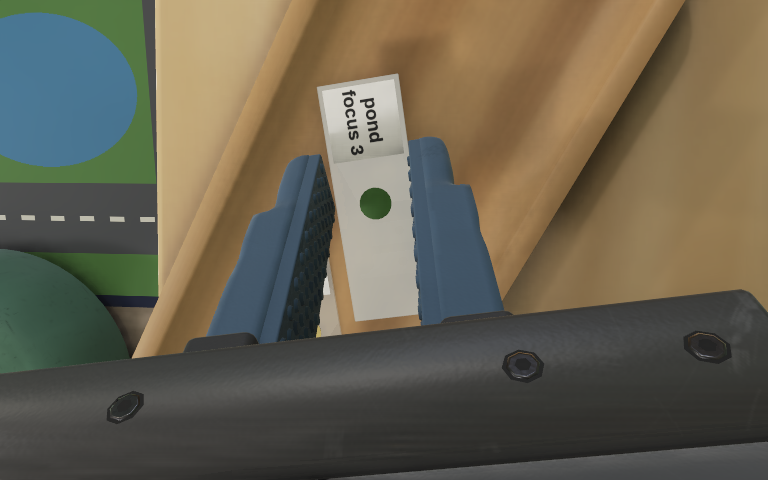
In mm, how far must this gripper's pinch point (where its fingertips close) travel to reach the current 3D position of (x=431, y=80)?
46

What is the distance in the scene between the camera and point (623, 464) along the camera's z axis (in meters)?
0.048

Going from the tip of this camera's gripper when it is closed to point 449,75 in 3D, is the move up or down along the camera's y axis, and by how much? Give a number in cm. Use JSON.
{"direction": "up", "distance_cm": 3.7}

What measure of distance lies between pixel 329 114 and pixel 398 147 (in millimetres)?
23

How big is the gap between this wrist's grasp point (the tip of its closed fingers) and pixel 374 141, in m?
0.011

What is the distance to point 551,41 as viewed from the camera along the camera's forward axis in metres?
0.167

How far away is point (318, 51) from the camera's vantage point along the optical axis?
17.0 centimetres

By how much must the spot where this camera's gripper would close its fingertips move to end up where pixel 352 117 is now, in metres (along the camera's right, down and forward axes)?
(-0.005, -0.018, 0.000)

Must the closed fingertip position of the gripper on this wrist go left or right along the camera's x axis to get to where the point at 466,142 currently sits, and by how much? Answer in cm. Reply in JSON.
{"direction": "right", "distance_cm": 3.3}

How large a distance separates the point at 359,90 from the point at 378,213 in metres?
0.038

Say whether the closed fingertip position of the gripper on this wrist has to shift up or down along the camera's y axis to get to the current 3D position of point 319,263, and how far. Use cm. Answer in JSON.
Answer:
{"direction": "down", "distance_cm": 2.5}

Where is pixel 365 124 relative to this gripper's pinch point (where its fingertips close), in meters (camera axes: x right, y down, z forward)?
(-0.001, -0.016, 0.000)

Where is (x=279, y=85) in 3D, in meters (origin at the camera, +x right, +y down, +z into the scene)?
(-0.035, -0.051, 0.166)

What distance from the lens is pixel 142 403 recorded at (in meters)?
0.064

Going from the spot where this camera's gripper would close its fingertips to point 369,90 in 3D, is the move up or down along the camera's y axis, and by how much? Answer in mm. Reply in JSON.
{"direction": "up", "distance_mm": 25}

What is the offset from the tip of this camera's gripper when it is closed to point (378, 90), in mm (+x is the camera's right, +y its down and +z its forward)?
(3, -25, -2)

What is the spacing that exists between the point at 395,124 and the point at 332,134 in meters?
0.020

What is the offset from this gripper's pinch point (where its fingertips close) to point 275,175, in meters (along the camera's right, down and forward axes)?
(-0.035, -0.004, 0.030)

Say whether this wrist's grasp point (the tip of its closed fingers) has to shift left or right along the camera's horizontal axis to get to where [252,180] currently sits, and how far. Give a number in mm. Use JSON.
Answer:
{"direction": "left", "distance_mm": 43}

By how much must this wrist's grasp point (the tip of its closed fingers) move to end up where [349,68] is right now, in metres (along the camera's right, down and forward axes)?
(-0.008, -0.040, 0.023)
